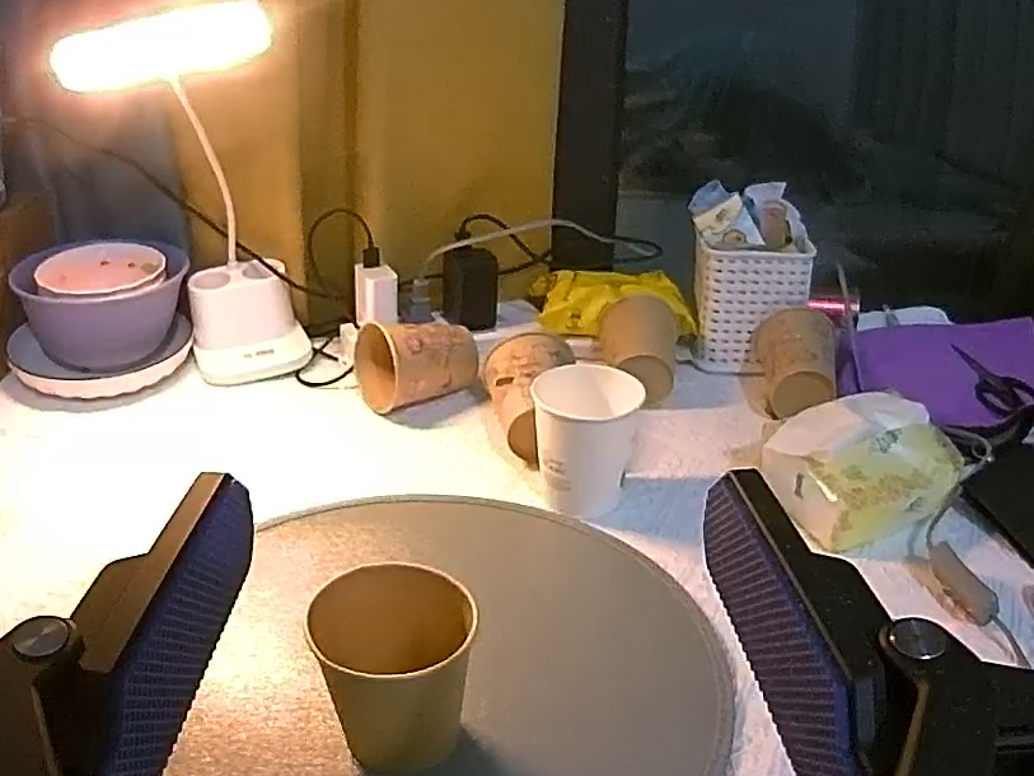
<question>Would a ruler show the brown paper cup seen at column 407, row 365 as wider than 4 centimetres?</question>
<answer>Yes.</answer>
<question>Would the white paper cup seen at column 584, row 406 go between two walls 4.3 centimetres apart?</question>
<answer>No.</answer>
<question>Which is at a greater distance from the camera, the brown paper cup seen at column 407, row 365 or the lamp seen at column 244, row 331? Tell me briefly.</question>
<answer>the lamp</answer>
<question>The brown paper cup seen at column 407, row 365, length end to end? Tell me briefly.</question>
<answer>Around 9.9 centimetres, longest side.</answer>
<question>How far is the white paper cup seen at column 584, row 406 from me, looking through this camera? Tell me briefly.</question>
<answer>About 49.2 centimetres.</answer>
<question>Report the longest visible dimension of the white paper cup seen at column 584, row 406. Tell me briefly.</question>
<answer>10.0 centimetres, roughly.</answer>
